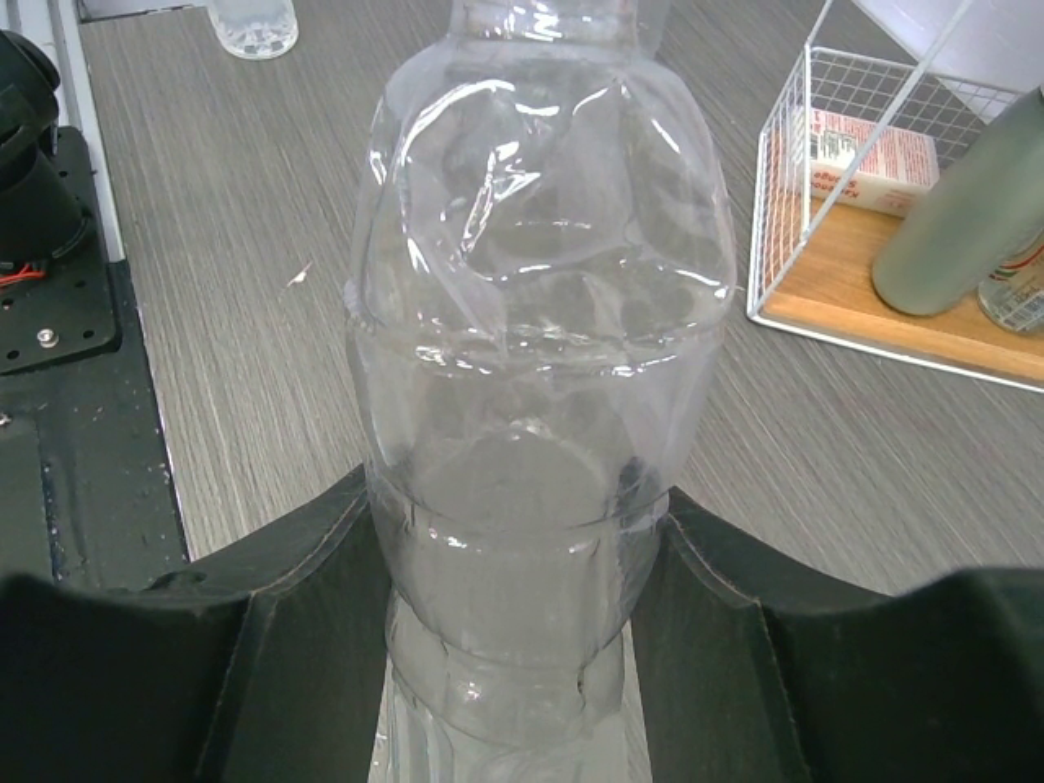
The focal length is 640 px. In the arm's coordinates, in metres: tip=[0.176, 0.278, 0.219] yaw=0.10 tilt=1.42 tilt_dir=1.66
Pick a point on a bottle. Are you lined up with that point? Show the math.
Bottle: pixel (981, 216)
Where the gripper would land if it went straight down: (512, 467)
Offset right in the image: about 0.268 m
Offset up in the image: about 0.210 m
Image right, in the arm's axes = (cos(yaw), sin(yaw)) = (cos(0.10), sin(0.10)) = (0.995, 0.100)
Image up, in the arm's axes = (-sin(yaw), cos(yaw)) = (-0.100, 0.995)
Move = offset right * image right + offset up * image up = 0.268 * (0.995, 0.100) + 0.210 * (-0.100, 0.995) = (0.246, 0.236) m
Target = tip + move = (0.176, 0.278) + (0.246, 0.236) = (0.422, 0.514) m
Length of the move = sqrt(0.246^2 + 0.236^2) = 0.341 m
Lined up (within 0.02 m)? 0.341 >= 0.02, so no
